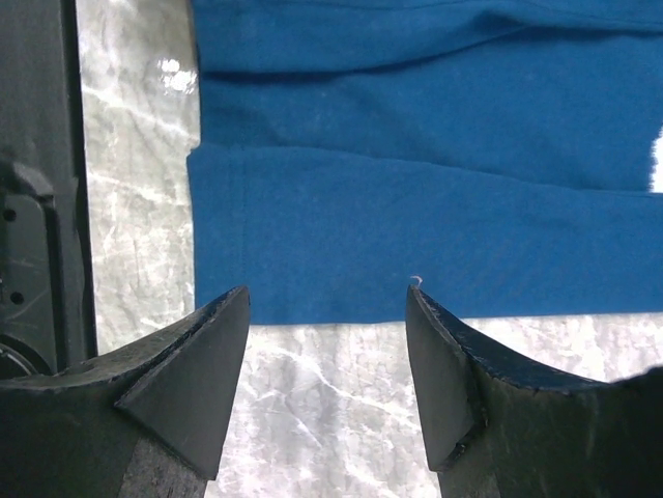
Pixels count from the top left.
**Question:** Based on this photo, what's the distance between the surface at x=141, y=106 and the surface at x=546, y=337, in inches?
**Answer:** 10.5 in or so.

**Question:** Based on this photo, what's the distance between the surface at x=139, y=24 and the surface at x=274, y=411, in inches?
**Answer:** 8.4 in or so.

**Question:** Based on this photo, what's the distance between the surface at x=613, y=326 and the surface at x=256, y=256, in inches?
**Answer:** 9.1 in or so.

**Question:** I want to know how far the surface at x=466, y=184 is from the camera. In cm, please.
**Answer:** 22.3 cm or so.

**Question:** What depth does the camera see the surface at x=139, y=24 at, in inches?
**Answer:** It's 7.6 in away.

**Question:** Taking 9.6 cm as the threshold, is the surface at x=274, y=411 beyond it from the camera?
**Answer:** Yes.

